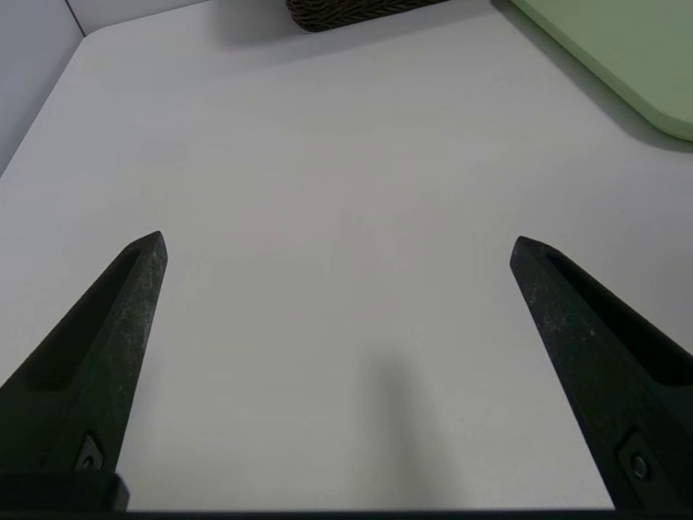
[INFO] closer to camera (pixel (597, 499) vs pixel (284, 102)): pixel (597, 499)
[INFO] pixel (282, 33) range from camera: 17 inches
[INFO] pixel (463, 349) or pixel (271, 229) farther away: pixel (271, 229)
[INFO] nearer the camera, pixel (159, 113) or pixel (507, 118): pixel (507, 118)
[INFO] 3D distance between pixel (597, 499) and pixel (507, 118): 9 inches
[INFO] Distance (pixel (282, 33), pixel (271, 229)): 11 inches
